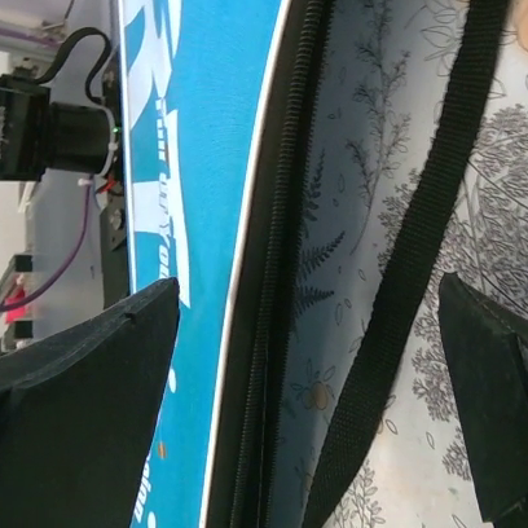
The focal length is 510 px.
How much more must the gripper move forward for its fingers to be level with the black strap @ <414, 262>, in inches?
Close to 1.3 in.
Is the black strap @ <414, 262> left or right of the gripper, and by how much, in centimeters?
About 4.0 cm right.
